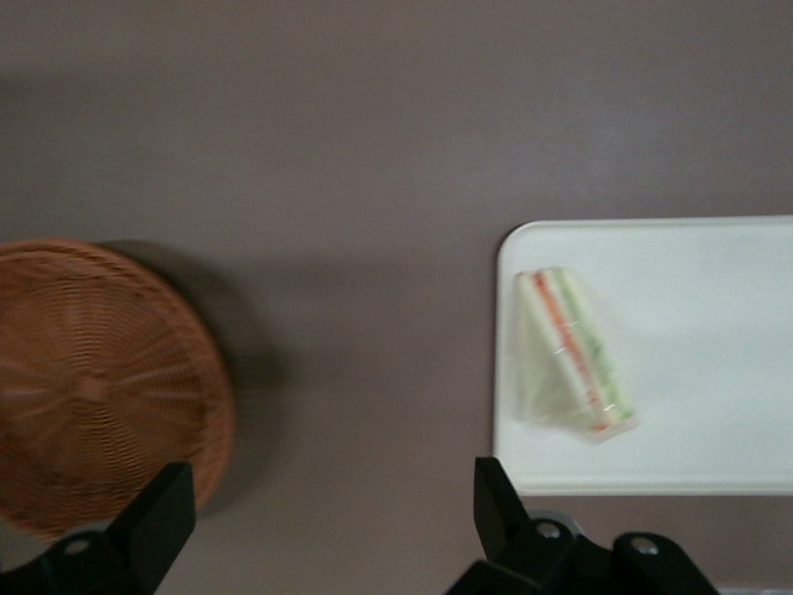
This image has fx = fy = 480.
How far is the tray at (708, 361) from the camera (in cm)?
47.1
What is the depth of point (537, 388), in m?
0.457
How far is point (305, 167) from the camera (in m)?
0.430
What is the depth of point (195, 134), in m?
0.428
